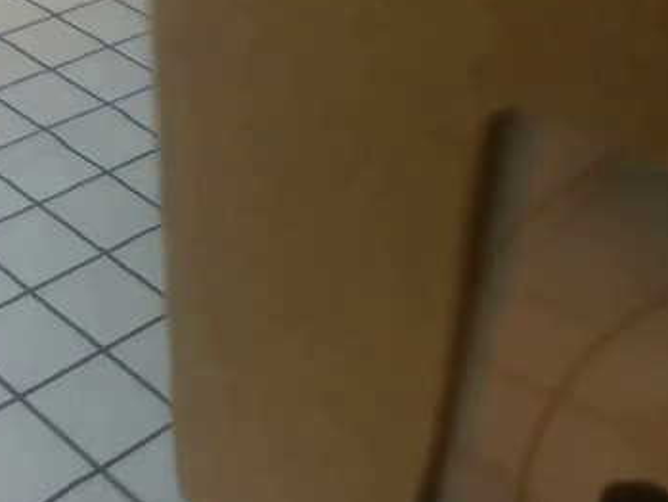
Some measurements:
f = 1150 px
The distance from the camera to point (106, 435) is 410 mm.
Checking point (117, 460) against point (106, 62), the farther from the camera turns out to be point (106, 62).
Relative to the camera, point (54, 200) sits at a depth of 527 mm.
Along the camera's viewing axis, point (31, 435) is 406 mm out.
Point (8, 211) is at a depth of 516 mm.
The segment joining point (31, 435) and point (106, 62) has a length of 288 mm.
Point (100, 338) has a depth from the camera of 452 mm.
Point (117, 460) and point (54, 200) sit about 168 mm from each other.
